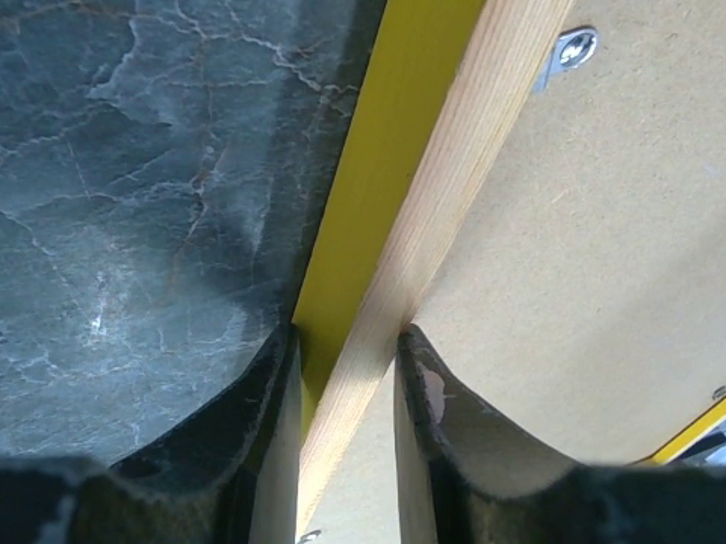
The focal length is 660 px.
Prompt: Can you tell how far the spot at pixel (x=65, y=496) is from the camera?
Response: 0.034 m

Prompt: Estimate how far the spot at pixel (x=53, y=102) lies from the spot at pixel (x=398, y=38) in the physical scene.
Response: 0.049 m

Prompt: What's the z-distance of the spot at pixel (x=18, y=277) from the camera?
Response: 0.106 m

Prompt: Give me the range from the camera to the spot at pixel (x=398, y=38).
Response: 0.096 m

Prompt: Tell me how far into the scene the spot at pixel (x=53, y=102) sits, measured from the camera.
Response: 0.085 m

Prompt: How far is the spot at pixel (x=390, y=231) from me, looking through this camera?
Response: 0.110 m

Prompt: Need depth of the spot at pixel (x=446, y=162) from the camera.
Response: 0.103 m

